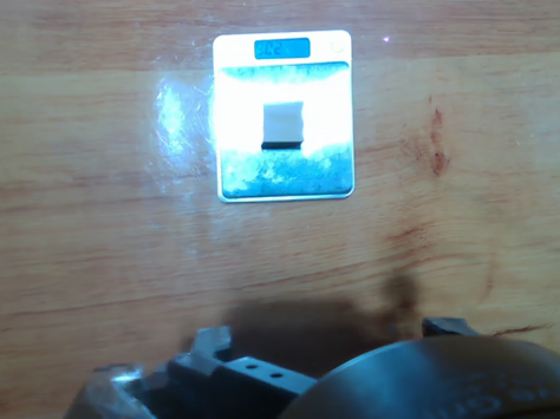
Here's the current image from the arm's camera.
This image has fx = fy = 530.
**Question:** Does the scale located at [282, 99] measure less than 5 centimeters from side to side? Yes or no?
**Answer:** No

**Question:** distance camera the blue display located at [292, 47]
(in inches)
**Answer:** Its depth is about 16.2 inches.

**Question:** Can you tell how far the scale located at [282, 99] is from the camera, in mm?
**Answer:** 410 millimeters or so.

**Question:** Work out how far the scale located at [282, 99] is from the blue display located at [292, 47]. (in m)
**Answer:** 0.041 meters

